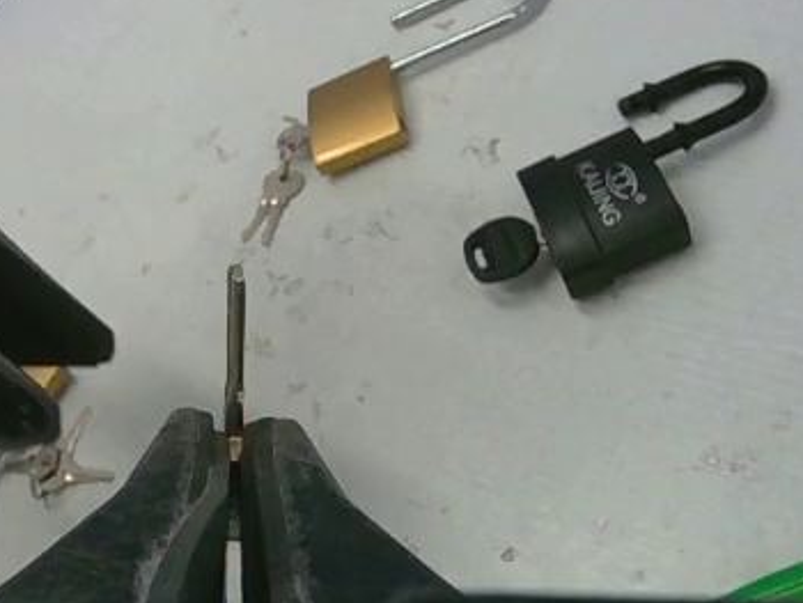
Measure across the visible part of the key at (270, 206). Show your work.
Physical size ≈ 4.2 cm
Endpoints: (252, 239), (292, 168)
Apparent size = √((292 − 252)² + (239 − 168)²) = 81 px
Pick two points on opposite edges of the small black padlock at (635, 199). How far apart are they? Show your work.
Physical size ≈ 5.2 cm
Endpoints: (596, 142), (672, 252)
Apparent size = √((672 − 596)² + (252 − 142)²) = 134 px
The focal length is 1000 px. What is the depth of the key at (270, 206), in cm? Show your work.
Distance from the camera = focal length × physical size ÷ apparent size = 1000 × 4.2 ÷ 81 = 51.9 cm
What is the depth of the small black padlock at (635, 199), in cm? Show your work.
Distance from the camera = focal length × physical size ÷ apparent size = 1000 × 5.2 ÷ 134 = 38.8 cm
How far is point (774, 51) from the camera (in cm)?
39.3
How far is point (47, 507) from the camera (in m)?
0.475
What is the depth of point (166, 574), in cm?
8.5
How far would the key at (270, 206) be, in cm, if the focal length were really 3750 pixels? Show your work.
Distance from the camera = focal length × physical size ÷ apparent size = 3750 × 4.2 ÷ 81 = 194.4 cm
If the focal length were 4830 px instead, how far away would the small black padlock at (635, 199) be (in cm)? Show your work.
Distance from the camera = focal length × physical size ÷ apparent size = 4830 × 5.2 ÷ 134 = 187.4 cm
